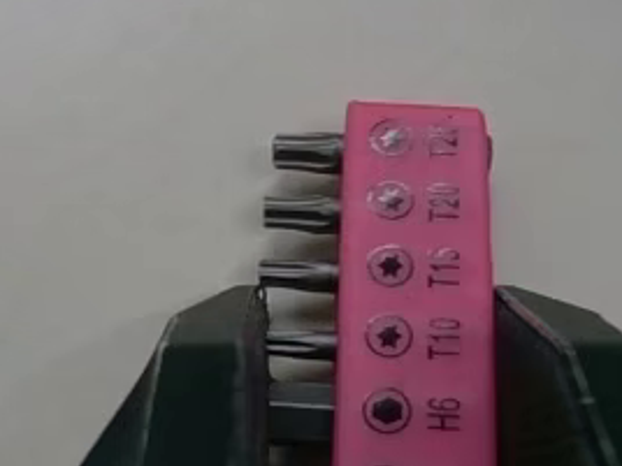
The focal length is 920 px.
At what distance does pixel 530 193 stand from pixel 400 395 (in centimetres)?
2.7

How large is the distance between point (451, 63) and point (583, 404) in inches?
1.98

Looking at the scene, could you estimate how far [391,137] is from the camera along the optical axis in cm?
10.3

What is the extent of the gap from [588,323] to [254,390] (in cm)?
3.1

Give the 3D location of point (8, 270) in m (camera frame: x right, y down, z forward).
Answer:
(-0.034, 0.004, 0.103)

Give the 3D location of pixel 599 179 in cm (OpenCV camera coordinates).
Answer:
(3.1, -0.6, 9.9)

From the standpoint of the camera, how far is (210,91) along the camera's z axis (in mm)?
109

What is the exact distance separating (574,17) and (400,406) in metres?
0.054

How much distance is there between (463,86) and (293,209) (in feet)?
0.080

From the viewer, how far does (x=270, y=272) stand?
0.330 feet

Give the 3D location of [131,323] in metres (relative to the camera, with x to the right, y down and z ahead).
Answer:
(-0.019, 0.010, 0.096)

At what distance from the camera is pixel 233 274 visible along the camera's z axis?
0.097 metres

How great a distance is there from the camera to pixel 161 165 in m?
0.105

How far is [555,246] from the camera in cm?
9.5

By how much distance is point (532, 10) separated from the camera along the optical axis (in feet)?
0.367

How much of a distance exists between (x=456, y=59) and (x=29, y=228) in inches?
2.07

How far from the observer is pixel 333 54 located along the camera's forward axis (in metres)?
0.109

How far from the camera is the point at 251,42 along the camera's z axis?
0.112 metres
